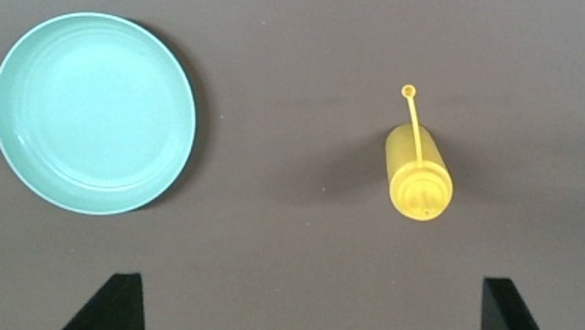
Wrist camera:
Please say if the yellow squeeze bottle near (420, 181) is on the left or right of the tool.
Right.
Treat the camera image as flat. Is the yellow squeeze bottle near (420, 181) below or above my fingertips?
Above.
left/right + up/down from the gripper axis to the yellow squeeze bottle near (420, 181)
Right by 2 inches, down by 2 inches.
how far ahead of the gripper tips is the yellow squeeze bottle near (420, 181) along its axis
About 10 inches.
